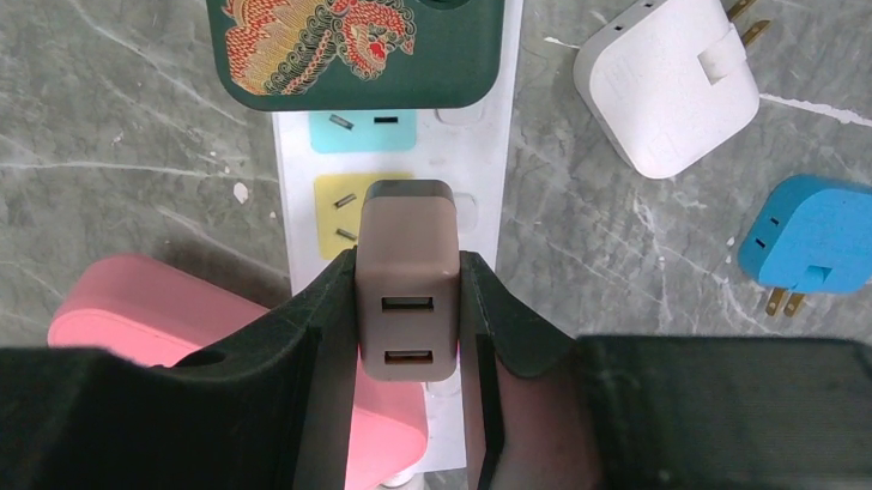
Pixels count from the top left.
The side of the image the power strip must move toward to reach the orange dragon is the left.
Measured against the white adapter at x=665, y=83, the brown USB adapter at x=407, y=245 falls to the left in the image.
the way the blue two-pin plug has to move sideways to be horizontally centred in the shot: left.
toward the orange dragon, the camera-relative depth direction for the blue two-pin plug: closer
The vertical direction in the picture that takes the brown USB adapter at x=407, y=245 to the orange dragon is up.
